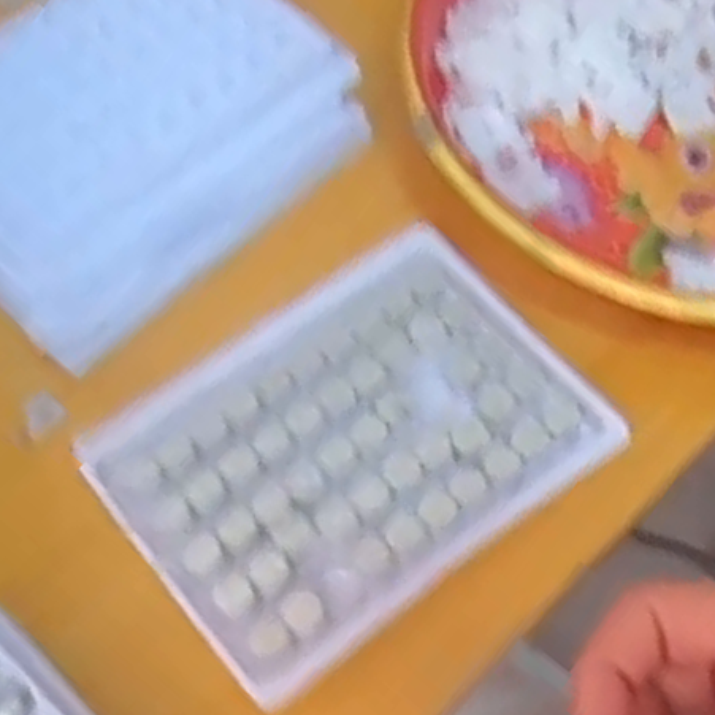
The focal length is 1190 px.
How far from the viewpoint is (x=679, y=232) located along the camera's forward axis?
0.380 meters

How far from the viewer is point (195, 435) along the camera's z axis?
0.347 meters

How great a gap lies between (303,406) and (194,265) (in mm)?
57

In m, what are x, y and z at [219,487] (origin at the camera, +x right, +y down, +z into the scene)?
(-0.039, 0.037, 0.336)

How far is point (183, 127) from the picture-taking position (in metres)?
0.375

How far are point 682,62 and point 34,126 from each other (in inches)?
8.46

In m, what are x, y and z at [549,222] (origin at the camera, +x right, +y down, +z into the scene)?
(0.062, -0.044, 0.388)

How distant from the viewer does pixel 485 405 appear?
346mm

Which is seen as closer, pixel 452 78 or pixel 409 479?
pixel 409 479

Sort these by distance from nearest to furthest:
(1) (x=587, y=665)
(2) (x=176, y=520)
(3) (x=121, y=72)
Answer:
(1) (x=587, y=665) → (2) (x=176, y=520) → (3) (x=121, y=72)

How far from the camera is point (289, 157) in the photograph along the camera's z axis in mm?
381

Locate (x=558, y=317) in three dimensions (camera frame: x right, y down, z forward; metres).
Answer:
(0.063, -0.012, 0.370)

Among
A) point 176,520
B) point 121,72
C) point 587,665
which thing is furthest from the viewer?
point 121,72

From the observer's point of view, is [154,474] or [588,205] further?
[588,205]

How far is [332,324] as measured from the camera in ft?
1.189

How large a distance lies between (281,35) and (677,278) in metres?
0.147

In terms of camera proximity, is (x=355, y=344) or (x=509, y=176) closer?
(x=355, y=344)

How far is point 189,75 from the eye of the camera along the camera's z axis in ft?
1.263

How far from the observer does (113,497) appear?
33.8 centimetres

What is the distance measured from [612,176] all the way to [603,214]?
0.016m

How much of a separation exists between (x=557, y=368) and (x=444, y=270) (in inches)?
1.91

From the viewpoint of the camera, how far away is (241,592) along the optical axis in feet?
1.051

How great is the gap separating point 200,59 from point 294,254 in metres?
0.068
